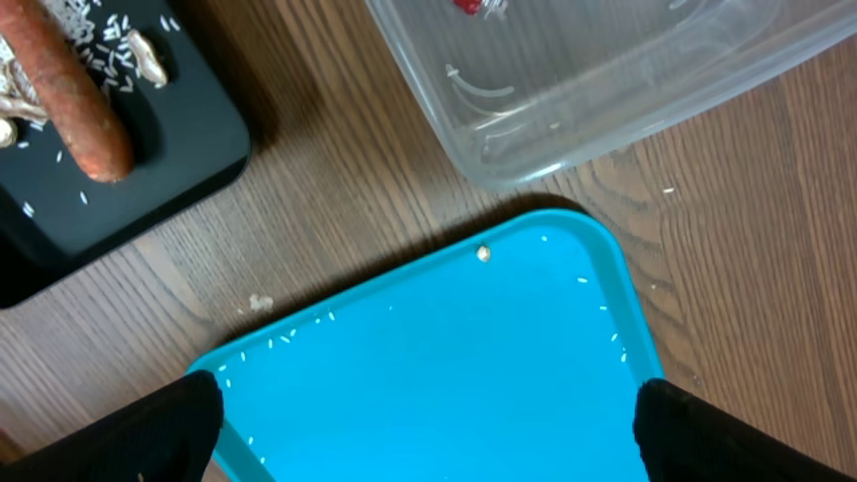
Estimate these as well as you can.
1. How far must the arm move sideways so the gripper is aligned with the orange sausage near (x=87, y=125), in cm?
Estimate: 17 centimeters left.
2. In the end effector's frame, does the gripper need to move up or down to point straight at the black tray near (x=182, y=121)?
Move up.
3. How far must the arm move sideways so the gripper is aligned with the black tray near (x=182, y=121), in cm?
Estimate: 14 centimeters left.
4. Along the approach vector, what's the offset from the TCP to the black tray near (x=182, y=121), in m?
0.17 meters.
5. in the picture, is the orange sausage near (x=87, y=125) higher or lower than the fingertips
The orange sausage near (x=87, y=125) is higher in the picture.
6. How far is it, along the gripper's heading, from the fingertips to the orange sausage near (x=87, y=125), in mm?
148 millimeters forward.
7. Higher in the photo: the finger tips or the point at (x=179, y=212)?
In the photo, the point at (x=179, y=212) appears higher than the finger tips.
